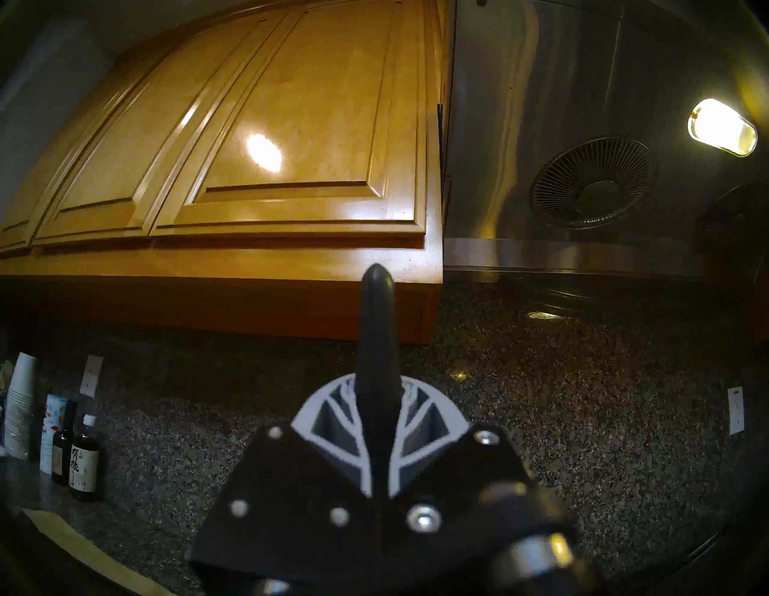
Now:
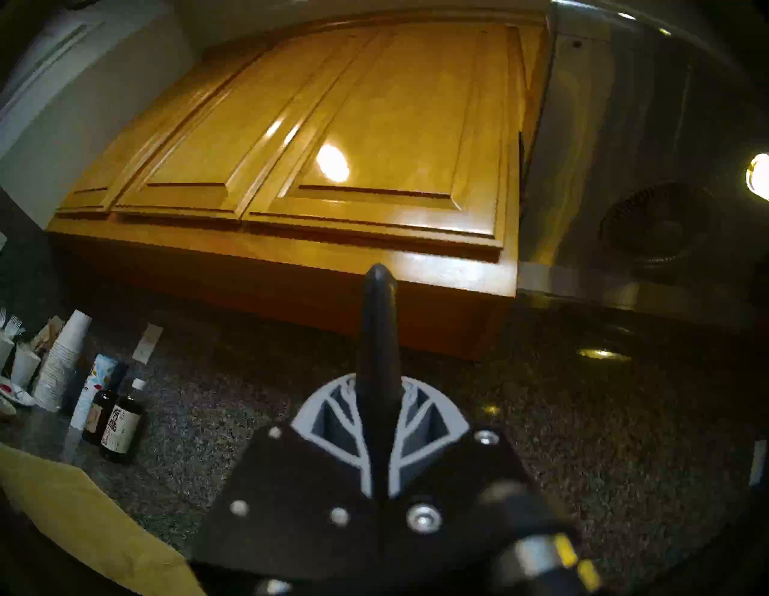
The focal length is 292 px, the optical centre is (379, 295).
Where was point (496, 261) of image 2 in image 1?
[422, 247]
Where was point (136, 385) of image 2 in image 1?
[87, 421]
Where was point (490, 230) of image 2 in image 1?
[412, 214]
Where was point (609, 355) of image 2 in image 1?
[556, 320]
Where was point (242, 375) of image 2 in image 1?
[188, 396]
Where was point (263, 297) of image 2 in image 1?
[193, 312]
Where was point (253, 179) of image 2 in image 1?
[159, 189]
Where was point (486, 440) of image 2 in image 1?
on the gripper
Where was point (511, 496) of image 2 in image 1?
on the gripper
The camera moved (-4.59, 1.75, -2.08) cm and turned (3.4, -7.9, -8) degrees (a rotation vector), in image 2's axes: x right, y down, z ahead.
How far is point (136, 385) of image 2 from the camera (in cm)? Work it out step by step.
Match in image 1: (87, 421)
Lens distortion: too large to triangulate
Depth ≈ 61.4 cm
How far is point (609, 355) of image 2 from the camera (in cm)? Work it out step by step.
Match in image 1: (556, 320)
Lens distortion: too large to triangulate
Depth ≈ 54.7 cm
